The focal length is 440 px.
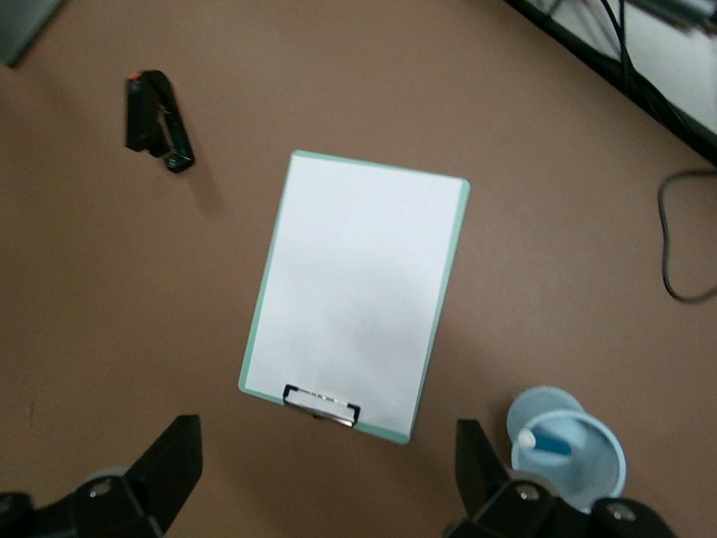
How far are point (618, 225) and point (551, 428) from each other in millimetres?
226

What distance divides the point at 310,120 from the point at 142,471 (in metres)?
0.493

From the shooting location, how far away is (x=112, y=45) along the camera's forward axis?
623 mm

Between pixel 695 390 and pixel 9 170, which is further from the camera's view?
pixel 9 170

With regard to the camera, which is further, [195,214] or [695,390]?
[195,214]

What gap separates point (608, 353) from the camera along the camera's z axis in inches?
17.72

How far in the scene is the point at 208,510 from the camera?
1.787 ft

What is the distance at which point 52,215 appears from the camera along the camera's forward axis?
0.630 m

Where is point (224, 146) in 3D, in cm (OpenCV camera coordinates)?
(-18.0, -16.5, 57.0)

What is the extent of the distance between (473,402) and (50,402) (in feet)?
1.909

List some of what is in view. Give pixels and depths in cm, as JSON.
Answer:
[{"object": "white clipboard", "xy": [353, 295], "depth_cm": 51.6}]

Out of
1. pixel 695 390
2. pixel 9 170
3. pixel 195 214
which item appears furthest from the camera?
pixel 9 170

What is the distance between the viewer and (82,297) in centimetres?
61.0

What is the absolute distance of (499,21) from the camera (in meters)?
0.499

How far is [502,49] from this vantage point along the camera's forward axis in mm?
495

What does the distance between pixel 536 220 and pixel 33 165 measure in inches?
28.05

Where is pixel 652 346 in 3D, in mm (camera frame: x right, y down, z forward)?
(299, 78, 441)

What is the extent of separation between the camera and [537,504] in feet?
0.327
